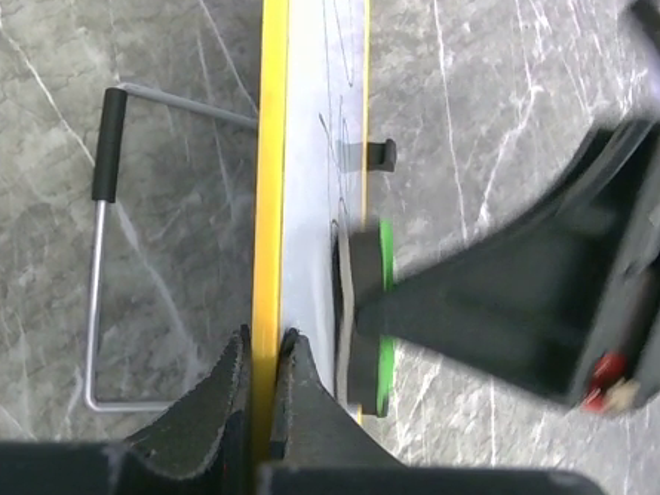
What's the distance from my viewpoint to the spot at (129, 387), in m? 0.263 m or so.
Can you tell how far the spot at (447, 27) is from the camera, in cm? Approximately 44.2 cm.
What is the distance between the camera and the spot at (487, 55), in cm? Somewhere near 47.3 cm.
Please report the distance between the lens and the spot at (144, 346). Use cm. I'd say 27.0 cm.
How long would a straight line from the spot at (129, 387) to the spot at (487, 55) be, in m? Looks like 0.371 m.
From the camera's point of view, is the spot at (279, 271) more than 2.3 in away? yes
